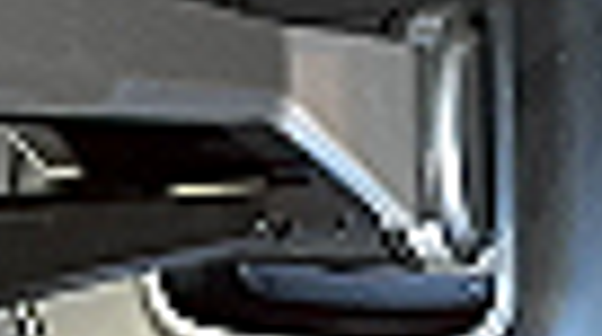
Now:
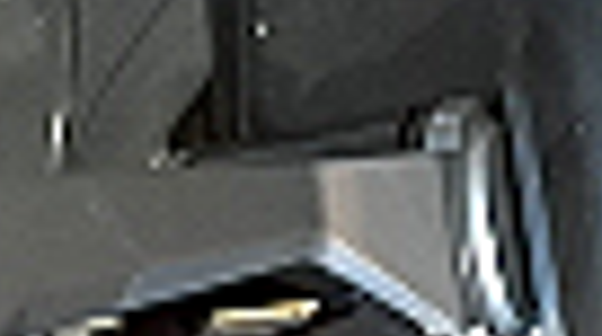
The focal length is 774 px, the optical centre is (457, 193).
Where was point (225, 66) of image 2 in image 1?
out of view
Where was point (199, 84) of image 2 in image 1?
out of view
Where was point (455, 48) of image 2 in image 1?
out of view
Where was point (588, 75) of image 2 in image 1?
[577, 1]
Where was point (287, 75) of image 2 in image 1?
out of view
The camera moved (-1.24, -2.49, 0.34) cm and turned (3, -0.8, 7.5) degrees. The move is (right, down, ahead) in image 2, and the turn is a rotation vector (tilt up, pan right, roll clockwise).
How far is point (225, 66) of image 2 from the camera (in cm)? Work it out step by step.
In image 1: out of view, so can't triangulate
Depth by eye ≈ 48.6 cm
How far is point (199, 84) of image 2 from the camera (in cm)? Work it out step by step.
In image 1: out of view, so can't triangulate
Depth by eye ≈ 48.0 cm
